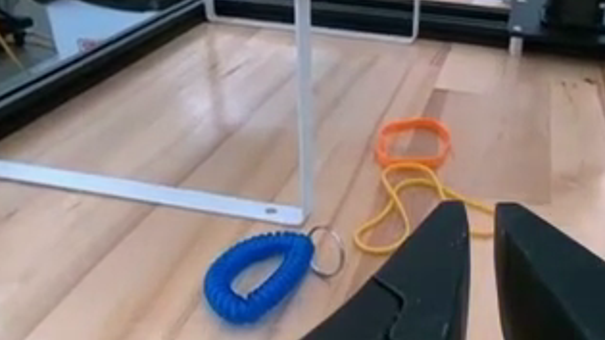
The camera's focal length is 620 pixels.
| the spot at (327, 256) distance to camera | 31cm |
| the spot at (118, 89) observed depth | 50cm |
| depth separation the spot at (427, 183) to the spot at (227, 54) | 20cm |
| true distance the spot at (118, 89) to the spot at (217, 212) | 19cm |
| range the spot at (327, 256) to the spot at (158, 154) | 15cm |
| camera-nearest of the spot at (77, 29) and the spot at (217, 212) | the spot at (217, 212) |
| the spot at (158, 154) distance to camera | 41cm |
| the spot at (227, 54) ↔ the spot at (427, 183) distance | 26cm |
